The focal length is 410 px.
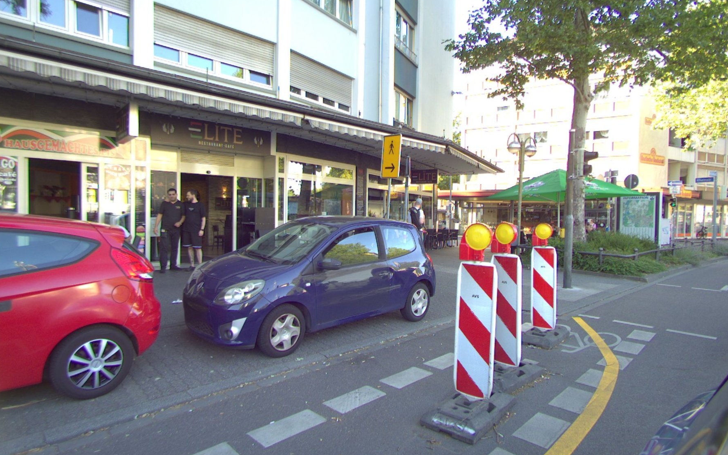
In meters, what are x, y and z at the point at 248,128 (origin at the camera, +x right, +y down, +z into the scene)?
(-2.98, -2.44, 10.29)

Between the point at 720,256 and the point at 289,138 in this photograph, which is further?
the point at 720,256

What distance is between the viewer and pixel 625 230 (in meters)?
13.4

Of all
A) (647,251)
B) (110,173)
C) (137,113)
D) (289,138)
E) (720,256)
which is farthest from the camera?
(720,256)

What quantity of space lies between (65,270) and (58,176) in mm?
11812

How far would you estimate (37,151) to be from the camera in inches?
290

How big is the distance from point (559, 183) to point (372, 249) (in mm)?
10748

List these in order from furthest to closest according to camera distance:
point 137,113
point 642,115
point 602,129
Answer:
point 602,129, point 642,115, point 137,113

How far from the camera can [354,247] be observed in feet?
22.4

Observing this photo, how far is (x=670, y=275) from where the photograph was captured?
10.8 m

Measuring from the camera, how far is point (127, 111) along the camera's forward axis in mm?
7336

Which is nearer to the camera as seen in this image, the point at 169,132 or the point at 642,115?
the point at 169,132

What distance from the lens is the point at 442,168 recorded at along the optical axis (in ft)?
63.8

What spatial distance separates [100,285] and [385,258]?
10.7ft

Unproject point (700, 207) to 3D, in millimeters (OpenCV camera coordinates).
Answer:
(30830, -1745, 38195)

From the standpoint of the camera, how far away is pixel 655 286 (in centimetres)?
920

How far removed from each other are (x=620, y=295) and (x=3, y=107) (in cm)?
1203

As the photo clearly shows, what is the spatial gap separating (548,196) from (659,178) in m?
21.1

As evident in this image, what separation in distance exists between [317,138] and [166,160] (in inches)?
168

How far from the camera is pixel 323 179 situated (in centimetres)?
1236

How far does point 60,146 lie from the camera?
761 cm

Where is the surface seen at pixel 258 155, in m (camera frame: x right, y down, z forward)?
(-2.98, -1.93, 11.27)
